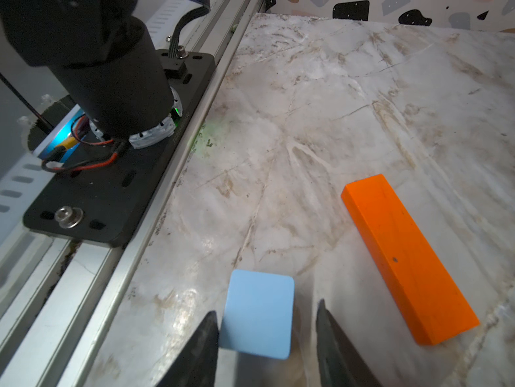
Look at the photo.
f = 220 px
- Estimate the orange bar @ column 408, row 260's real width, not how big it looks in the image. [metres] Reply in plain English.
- Measured across, the orange bar @ column 408, row 260 comes to 0.031 metres.
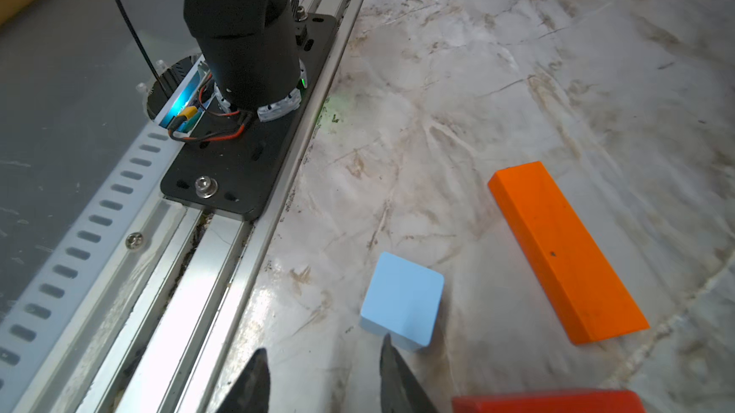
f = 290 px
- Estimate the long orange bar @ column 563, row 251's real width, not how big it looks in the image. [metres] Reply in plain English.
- Measured across, the long orange bar @ column 563, row 251 comes to 0.033 metres.
